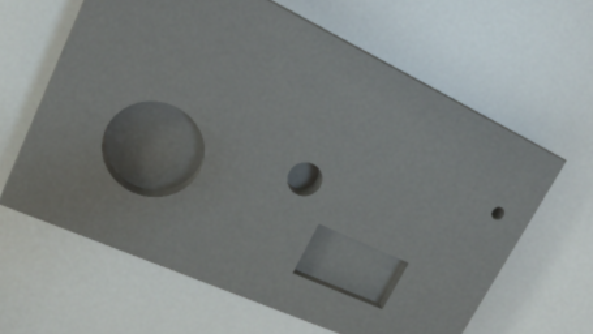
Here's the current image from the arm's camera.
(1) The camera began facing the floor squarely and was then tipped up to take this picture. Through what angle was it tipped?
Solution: approx. 17°
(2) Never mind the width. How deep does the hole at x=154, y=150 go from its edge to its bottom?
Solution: approx. 0.6 centimeters
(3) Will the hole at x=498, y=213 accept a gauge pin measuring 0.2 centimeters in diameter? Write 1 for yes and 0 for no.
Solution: 1
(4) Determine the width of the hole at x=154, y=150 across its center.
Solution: approx. 2.5 centimeters
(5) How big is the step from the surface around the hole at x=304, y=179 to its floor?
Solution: approx. 0.7 centimeters
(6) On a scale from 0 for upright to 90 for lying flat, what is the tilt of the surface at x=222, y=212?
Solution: approx. 90°
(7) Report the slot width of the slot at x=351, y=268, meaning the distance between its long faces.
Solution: approx. 1.6 centimeters
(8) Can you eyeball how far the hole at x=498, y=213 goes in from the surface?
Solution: approx. 0.5 centimeters
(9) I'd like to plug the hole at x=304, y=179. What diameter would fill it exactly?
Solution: approx. 1.0 centimeters
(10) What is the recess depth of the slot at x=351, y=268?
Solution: approx. 0.4 centimeters
